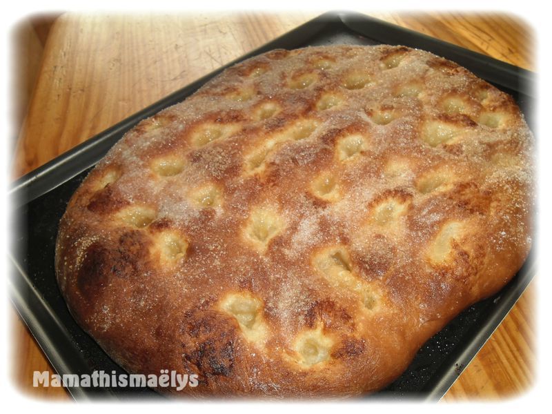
Operator: Determine the physical width of the baked bread.
[A] 17.4 cm [B] 143.1 cm [C] 70.9 cm [D] 35.1 cm
Robot: D
Operator: What depth would a depth sensor at the camera report for the baked bread?
[A] 40.4 cm [B] 58.5 cm [C] 19.2 cm [D] 27.9 cm
Robot: B
